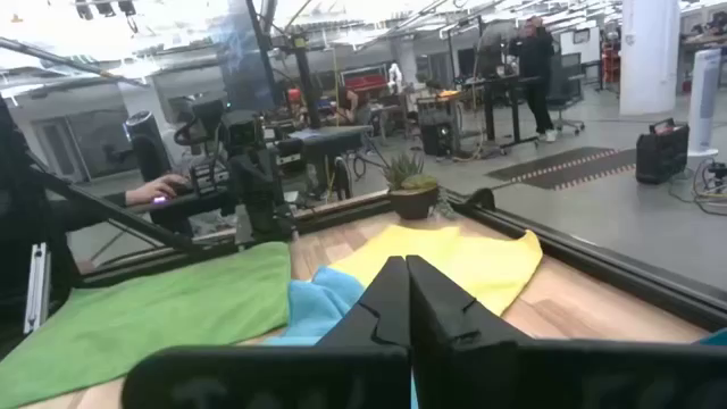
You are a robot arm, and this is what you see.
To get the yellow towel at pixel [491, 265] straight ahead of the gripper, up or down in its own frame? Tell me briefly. Move down.
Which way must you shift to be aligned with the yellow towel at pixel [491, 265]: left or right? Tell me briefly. Hmm, right.
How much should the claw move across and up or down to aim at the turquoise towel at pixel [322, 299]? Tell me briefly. It needs 0.059 m to the left and 0.184 m down.
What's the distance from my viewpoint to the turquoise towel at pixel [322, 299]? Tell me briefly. It's roughly 0.409 m from the lens.
